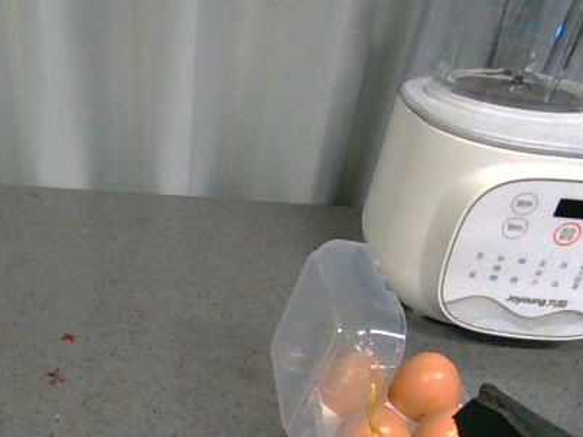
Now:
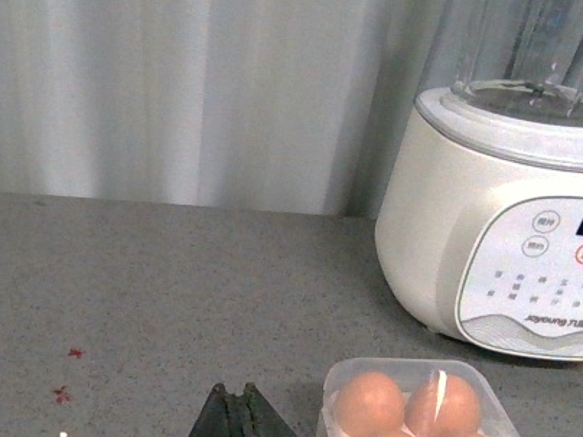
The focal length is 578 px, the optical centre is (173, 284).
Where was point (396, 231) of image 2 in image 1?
[381, 217]
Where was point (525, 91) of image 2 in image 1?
[505, 79]
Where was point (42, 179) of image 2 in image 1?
[35, 171]
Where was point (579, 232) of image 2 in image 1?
[556, 214]
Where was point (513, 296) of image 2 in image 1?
[494, 277]
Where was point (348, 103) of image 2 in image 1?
[335, 93]
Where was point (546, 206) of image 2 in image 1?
[524, 189]
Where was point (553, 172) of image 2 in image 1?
[530, 155]
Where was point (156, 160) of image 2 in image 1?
[147, 152]
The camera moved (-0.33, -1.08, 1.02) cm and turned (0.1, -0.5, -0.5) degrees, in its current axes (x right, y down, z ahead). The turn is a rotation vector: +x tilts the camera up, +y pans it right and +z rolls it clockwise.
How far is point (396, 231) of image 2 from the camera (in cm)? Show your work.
In image 1: (381, 217)
Lens distortion: small
Without the rotation = (381, 217) rotated by (-0.1, 0.5, 0.5) degrees = (387, 220)
Disparity in y = 220 - 231 = -11 px
Pixels from centre = 220 - 284 = -64 px
Depth = (focal length × move down - pixels from centre × move ahead) / disparity = (578 × (-1.08) - (-64) × 1.02) / (-11) = (-624.24 - (-65.28)) / (-11) = -558.96 / (-11) = 50.8 cm
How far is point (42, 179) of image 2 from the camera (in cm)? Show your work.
In image 1: (35, 171)
Lens distortion: small
Without the rotation = (35, 171) rotated by (-0.1, 0.5, 0.5) degrees = (41, 171)
Disparity in y = 171 - 179 = -8 px, too small to triangulate
Depth by eye ≈ 70.9 cm
